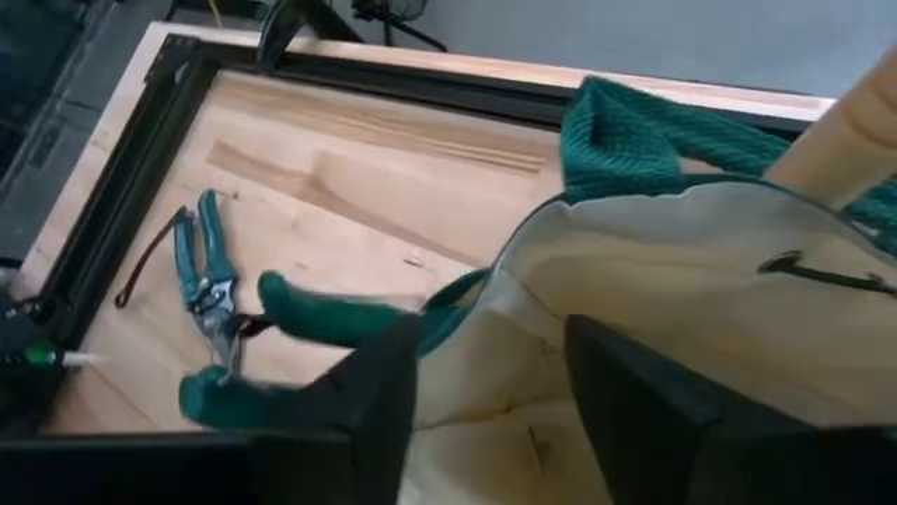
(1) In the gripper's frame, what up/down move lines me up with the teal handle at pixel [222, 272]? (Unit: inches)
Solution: 3 inches down
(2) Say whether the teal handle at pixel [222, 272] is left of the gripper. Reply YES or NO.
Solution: YES
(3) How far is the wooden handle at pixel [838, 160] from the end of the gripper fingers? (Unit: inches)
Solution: about 3 inches
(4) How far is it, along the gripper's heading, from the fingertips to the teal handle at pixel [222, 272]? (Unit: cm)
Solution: about 24 centimetres
